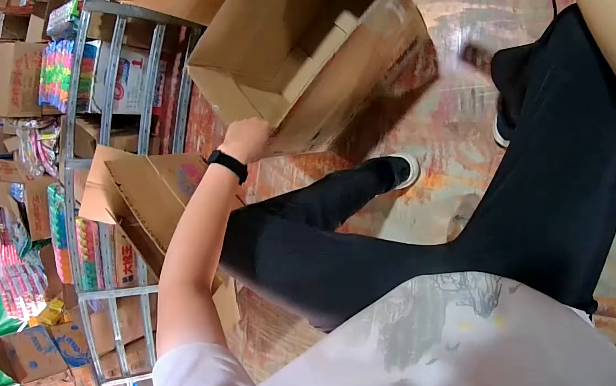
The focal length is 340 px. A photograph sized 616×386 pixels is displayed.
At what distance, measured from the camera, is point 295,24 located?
2.962 feet

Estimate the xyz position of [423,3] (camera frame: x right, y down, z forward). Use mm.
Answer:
(319, -522, 790)

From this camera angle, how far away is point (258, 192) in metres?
1.184

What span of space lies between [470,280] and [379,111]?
2.113 feet

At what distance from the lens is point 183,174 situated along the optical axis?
3.441 feet

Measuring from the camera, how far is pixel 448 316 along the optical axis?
331 mm

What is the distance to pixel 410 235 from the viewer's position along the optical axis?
3.061ft

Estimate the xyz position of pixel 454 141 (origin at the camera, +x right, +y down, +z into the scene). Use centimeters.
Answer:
(38.4, -13.0, 82.3)

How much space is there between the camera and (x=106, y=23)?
996 mm

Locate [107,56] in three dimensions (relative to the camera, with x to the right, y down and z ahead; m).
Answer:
(-0.770, -0.489, 1.035)

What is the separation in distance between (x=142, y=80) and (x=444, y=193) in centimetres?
121.4

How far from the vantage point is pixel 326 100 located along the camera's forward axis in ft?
2.209

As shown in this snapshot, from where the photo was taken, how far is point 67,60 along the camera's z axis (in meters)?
1.002

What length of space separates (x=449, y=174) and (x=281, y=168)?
53.2 cm

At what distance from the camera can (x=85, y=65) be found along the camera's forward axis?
1.040 m

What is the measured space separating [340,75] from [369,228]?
487 mm
